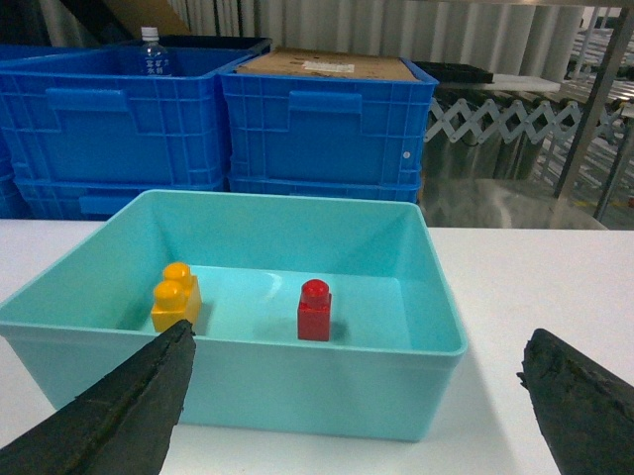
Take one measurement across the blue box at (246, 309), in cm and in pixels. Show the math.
Real size ≈ 30.8 cm
Edge pixels: (19, 291), (462, 326)
Size in the image = √((462 - 19)² + (326 - 291)²) = 444 px
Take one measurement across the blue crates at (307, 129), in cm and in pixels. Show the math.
Real size ≈ 29.1 cm
Edge pixels: (231, 135), (425, 121)
Size in the image = √((425 - 231)² + (135 - 121)²) = 195 px
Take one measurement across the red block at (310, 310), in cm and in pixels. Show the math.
Real size ≈ 3.0 cm
Edge pixels: (297, 310), (330, 310)
Size in the image = 330 - 297 = 33 px
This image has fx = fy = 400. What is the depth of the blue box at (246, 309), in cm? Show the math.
Distance from the camera = focal length × real size / size in the image = 400 × 30.8 / 444 = 27.7 cm
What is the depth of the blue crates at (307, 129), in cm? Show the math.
Distance from the camera = focal length × real size / size in the image = 400 × 29.1 / 195 = 59.7 cm
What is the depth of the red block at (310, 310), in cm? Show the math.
Distance from the camera = focal length × real size / size in the image = 400 × 3.0 / 33 = 36.4 cm
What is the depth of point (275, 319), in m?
0.407
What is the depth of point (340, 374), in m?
0.253
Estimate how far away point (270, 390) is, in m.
0.269
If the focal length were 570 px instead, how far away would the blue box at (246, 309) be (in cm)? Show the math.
Distance from the camera = focal length × real size / size in the image = 570 × 30.8 / 444 = 39.5 cm
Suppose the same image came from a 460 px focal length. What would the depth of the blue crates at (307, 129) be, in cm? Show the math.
Distance from the camera = focal length × real size / size in the image = 460 × 29.1 / 195 = 68.6 cm
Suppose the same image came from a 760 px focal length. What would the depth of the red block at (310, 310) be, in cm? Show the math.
Distance from the camera = focal length × real size / size in the image = 760 × 3.0 / 33 = 69.1 cm
